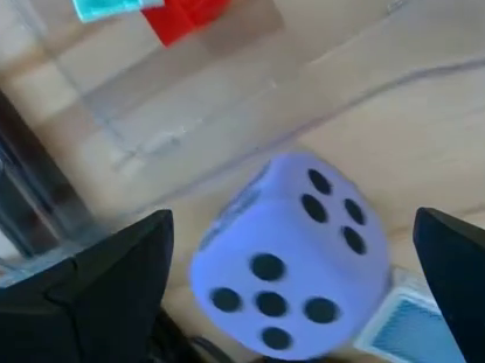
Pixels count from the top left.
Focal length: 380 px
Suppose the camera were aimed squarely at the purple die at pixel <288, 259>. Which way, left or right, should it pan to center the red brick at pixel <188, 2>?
left
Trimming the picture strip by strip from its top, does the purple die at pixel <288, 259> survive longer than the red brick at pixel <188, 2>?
yes
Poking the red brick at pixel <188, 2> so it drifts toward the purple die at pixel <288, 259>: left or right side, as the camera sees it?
left
